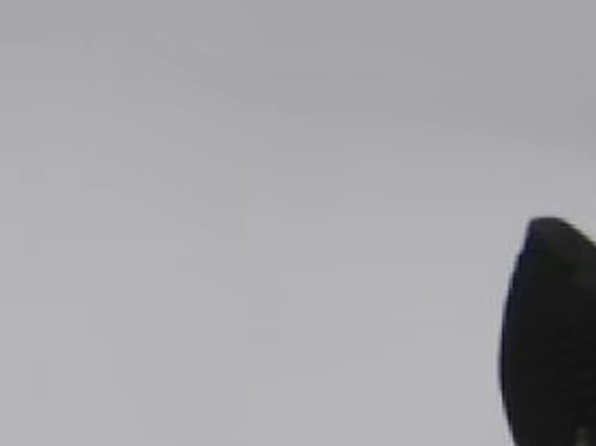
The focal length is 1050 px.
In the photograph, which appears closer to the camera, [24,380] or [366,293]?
[24,380]

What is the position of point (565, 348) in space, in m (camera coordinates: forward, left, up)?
(0.107, -0.026, -0.012)

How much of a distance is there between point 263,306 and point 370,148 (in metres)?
0.09

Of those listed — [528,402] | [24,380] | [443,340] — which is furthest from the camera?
[443,340]

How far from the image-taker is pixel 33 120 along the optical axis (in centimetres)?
39.9

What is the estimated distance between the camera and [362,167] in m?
0.42

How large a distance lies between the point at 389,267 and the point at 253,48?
11.2 centimetres

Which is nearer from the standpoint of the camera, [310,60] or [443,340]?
[443,340]

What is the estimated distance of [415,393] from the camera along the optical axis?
14.74 inches

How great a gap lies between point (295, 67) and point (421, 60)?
57 mm

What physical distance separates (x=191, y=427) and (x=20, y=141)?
0.415 ft

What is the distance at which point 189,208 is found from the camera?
1.291 ft

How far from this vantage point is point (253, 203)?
40.0 cm

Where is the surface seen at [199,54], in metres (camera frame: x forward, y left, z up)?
(0.432, 0.041, 0.070)

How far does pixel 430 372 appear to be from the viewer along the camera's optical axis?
380mm

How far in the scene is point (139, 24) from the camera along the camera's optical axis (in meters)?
0.43

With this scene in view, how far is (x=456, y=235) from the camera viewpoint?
0.41 meters

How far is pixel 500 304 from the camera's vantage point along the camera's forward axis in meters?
0.40

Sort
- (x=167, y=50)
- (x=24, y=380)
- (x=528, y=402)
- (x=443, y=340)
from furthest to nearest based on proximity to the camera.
(x=167, y=50) > (x=443, y=340) > (x=24, y=380) > (x=528, y=402)

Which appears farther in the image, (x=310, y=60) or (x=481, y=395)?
(x=310, y=60)

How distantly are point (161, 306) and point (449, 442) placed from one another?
10.8 centimetres

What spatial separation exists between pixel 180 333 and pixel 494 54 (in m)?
0.19

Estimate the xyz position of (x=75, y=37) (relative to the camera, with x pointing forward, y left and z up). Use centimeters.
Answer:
(42.4, 9.2, 7.6)
